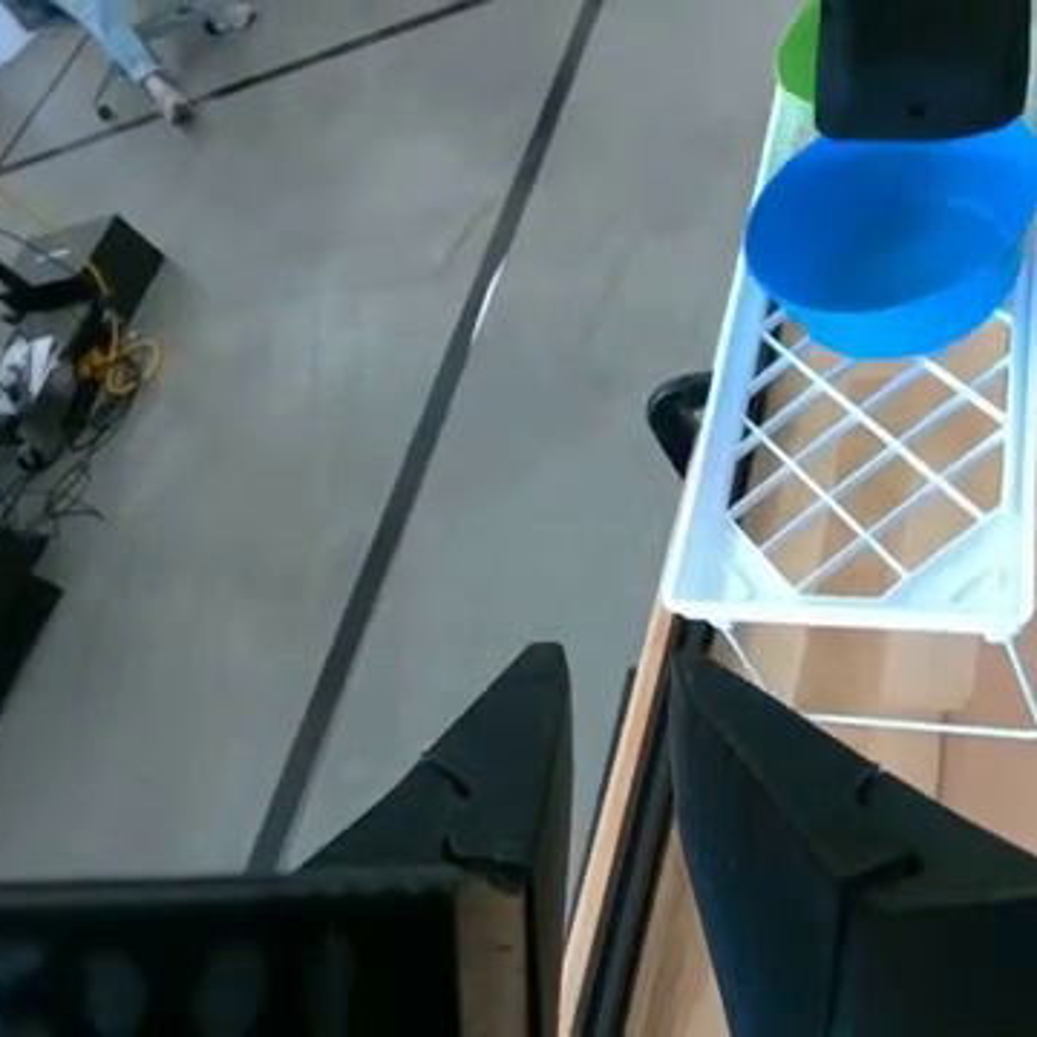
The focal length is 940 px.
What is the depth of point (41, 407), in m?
2.847
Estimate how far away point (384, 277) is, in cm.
248.4
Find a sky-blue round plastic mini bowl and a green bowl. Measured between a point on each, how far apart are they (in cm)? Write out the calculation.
Sky-blue round plastic mini bowl: at (888, 217), depth: about 41.4 cm
Green bowl: at (793, 84), depth: about 46.0 cm
Offset in the image plane: about 8.6 cm
Depth offset = 46.0 - 41.4 = 4.6 cm
Total distance = sqrt(offset in the image plane^2 + depth offset^2) = sqrt(8.6^2 + 4.6^2) = 9.8 cm
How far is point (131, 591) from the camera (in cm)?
232.6
